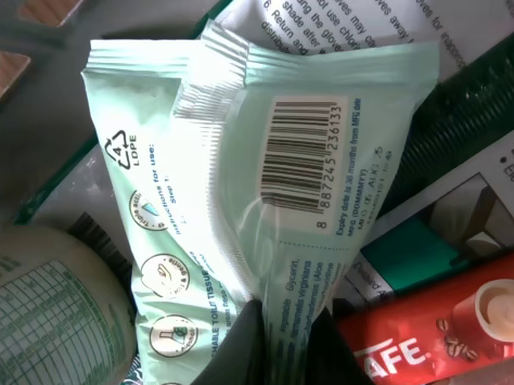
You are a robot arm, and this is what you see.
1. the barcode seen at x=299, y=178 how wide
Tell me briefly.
The width of the barcode seen at x=299, y=178 is 0.020 metres.
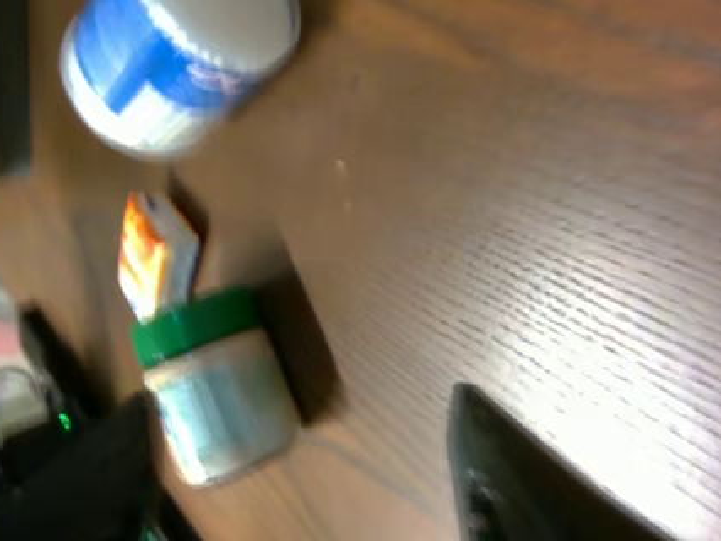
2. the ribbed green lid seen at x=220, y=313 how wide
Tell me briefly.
The width of the ribbed green lid seen at x=220, y=313 is 0.021 metres.
